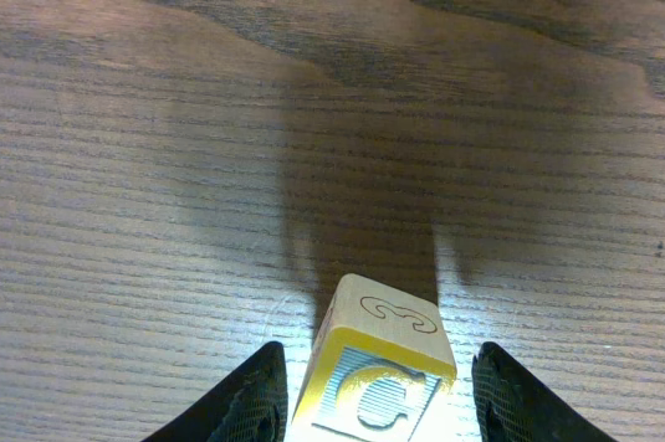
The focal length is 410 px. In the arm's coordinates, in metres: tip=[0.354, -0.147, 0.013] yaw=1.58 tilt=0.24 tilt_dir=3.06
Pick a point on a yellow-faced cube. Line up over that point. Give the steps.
Yellow-faced cube: pixel (380, 373)
Where the gripper would land: (373, 367)
Error right in the picture ≈ 0.002 m
Error up in the picture ≈ 0.004 m
Picture right, in the arm's axes = (cos(yaw), sin(yaw)) = (cos(1.58), sin(1.58)) = (-0.009, 1.000)
Picture up, in the arm's axes = (-sin(yaw), cos(yaw)) = (-1.000, -0.009)
Move = error right × picture right + error up × picture up = 0.002 × (-0.009, 1.000) + 0.004 × (-1.000, -0.009) = (-0.004, 0.002) m
Goal = tip + move = (0.354, -0.147) + (-0.004, 0.002) = (0.350, -0.145) m
Distance to move = √((-0.004)² + 0.002²) = 0.004 m
Already lined up (within 0.02 m)? 0.004 < 0.02, so yes
